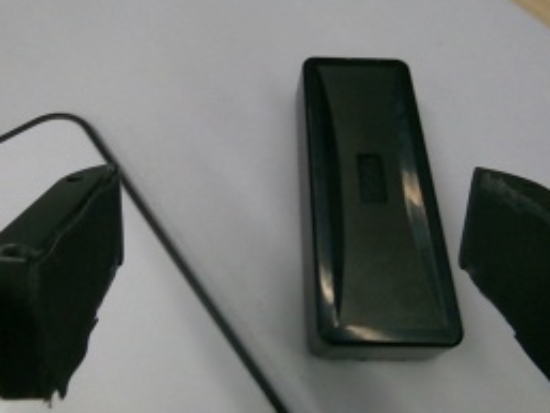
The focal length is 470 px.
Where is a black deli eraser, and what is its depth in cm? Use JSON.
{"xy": [384, 315], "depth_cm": 15.7}
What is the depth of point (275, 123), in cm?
22.9
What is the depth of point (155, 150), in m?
0.220
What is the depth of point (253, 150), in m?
0.221
